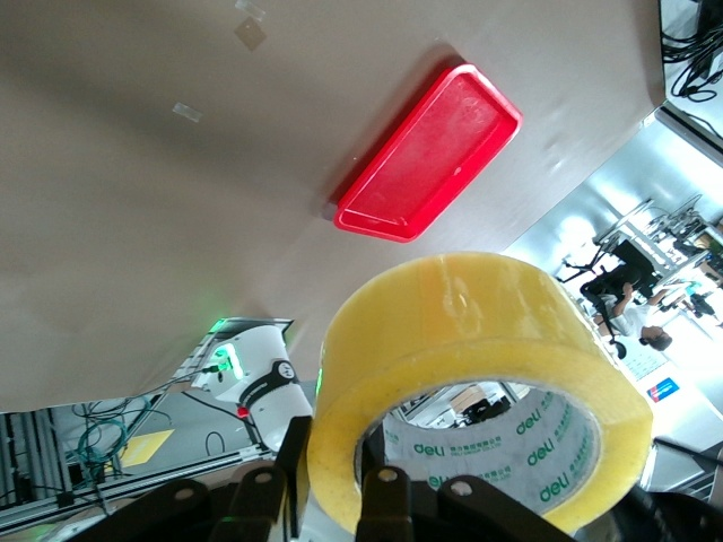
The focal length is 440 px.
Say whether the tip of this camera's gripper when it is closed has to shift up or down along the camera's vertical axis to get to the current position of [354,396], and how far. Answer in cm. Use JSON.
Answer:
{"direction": "up", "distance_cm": 2.8}

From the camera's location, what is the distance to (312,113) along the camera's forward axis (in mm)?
591

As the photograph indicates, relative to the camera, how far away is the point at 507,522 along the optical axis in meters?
0.095

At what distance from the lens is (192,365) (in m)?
0.962

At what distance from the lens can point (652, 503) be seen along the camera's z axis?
28.8 centimetres

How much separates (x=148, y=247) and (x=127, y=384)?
1.332 feet

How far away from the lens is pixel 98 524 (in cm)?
9.9

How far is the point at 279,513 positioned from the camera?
4.20 inches

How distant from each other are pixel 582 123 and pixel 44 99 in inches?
39.91

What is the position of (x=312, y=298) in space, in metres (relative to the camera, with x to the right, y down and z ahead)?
(-0.120, 0.052, 0.997)

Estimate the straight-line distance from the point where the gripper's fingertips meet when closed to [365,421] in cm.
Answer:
4.1

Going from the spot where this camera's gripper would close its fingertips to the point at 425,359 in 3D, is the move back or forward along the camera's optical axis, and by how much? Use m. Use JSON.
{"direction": "back", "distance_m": 0.047}

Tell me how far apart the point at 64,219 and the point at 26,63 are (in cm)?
19.3

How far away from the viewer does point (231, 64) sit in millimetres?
483

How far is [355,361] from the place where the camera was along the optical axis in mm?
130

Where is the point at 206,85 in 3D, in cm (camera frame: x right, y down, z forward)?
(-17.8, -21.3, 48.6)

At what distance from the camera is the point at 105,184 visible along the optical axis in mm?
516

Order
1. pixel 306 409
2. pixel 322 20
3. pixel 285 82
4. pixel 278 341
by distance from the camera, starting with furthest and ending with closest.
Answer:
pixel 278 341 > pixel 306 409 > pixel 285 82 > pixel 322 20

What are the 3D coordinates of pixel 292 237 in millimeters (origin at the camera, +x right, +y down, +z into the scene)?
(-130, -68, 782)

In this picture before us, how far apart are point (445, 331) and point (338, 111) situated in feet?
1.817

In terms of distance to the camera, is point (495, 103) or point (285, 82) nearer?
point (285, 82)

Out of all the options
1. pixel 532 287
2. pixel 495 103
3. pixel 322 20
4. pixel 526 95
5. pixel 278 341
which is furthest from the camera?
pixel 278 341

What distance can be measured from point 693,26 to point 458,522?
121.5cm

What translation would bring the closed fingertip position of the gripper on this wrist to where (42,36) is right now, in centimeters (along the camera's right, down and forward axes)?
(-27.0, -27.0, 21.4)

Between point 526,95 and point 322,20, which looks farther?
point 526,95

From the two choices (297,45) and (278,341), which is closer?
(297,45)

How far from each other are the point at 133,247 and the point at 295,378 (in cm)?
43.7
